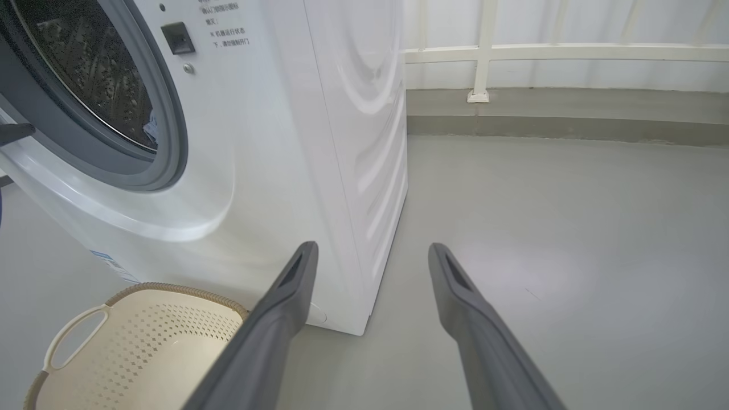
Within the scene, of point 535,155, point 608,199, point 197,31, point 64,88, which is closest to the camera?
point 197,31

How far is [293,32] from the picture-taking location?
193 mm

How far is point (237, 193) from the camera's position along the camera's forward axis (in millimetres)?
290

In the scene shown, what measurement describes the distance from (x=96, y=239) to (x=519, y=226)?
2.782 ft

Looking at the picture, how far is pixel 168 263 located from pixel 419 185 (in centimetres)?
61.0

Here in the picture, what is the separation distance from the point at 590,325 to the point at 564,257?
5.76 inches

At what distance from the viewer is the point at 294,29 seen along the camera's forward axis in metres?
0.19

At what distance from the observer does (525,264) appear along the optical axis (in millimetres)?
552

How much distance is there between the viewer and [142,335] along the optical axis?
1.557 ft

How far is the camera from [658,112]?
819 millimetres

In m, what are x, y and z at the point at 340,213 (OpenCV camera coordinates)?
(-0.026, 0.011, 0.307)

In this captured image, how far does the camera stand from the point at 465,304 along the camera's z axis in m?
0.08

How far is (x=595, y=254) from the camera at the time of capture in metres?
0.55

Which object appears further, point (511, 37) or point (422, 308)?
point (511, 37)

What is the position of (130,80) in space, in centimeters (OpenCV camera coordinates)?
(-39.3, -20.7, 45.7)

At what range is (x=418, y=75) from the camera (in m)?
1.08

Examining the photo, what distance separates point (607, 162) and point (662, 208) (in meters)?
0.20

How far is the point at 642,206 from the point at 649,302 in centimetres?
28.4

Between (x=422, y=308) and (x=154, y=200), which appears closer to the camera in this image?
(x=154, y=200)

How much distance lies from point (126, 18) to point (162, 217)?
10.80 inches

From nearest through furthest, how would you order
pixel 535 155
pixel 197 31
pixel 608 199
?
pixel 197 31, pixel 608 199, pixel 535 155

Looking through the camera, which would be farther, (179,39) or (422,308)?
(422,308)

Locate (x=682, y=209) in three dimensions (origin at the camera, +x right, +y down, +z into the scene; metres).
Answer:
(0.716, 0.016, 0.601)
